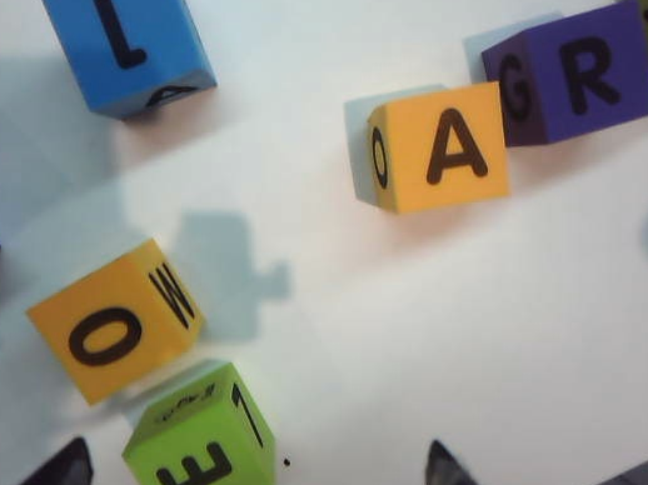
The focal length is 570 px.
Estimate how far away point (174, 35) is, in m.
0.228
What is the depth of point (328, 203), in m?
0.292
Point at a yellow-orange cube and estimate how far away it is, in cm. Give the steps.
Pixel: (128, 316)
Opposite edges: (59, 358), (183, 285)
Size in pixels = √((183 - 59)² + (358 - 285)²) = 144 px
True size ≈ 6.4 cm
Depth = focal length · true size / size in pixels = 570 · 6.4 / 144 = 25.3 cm
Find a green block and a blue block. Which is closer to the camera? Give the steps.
Green block: at (199, 448), depth ≈ 25.2 cm
Blue block: at (121, 20), depth ≈ 22.6 cm
Comparison: 22.6 < 25.2
Closer: blue block
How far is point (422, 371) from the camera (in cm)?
30.8
